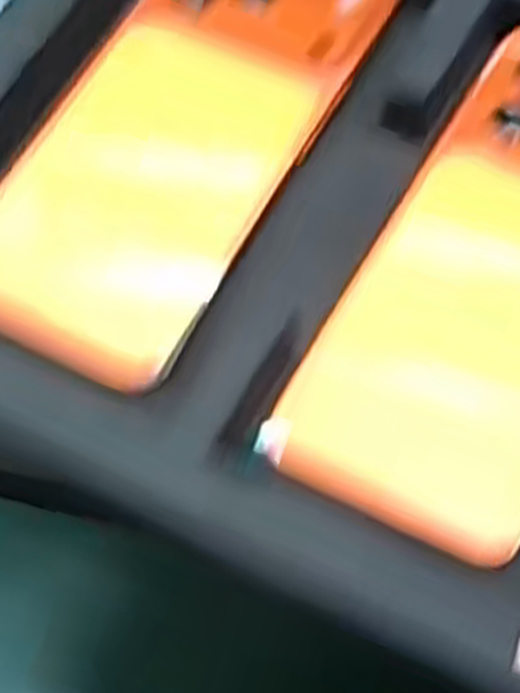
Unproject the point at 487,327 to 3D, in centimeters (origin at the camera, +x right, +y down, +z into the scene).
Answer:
(6.5, -0.5, 30.3)

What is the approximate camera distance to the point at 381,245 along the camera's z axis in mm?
318

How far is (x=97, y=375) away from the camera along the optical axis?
30.9 cm

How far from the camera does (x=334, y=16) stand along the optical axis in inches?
14.00

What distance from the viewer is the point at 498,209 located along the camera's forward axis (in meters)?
0.32

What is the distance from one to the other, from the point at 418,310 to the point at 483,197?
4.4 cm

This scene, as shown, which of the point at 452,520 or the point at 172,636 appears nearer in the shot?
the point at 452,520

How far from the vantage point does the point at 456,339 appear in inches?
11.86

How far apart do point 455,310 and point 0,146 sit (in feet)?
0.49

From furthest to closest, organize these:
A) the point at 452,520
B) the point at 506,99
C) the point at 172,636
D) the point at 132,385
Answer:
the point at 172,636
the point at 506,99
the point at 132,385
the point at 452,520

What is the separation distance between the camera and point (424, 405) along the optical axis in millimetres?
291

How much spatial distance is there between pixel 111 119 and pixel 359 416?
0.433 ft

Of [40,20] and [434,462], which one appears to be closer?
[434,462]

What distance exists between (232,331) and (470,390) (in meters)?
0.07

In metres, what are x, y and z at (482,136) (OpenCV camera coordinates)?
(0.068, -0.063, 0.332)

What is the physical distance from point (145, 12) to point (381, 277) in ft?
0.41

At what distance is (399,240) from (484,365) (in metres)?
0.05

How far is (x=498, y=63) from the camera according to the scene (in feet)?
1.13

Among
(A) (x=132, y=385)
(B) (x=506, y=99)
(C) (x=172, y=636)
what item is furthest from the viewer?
(C) (x=172, y=636)

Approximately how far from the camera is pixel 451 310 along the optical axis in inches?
12.06

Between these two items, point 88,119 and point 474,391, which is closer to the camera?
point 474,391

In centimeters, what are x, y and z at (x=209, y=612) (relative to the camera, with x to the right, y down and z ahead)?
(-2.8, 14.3, 55.9)

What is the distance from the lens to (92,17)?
360 millimetres
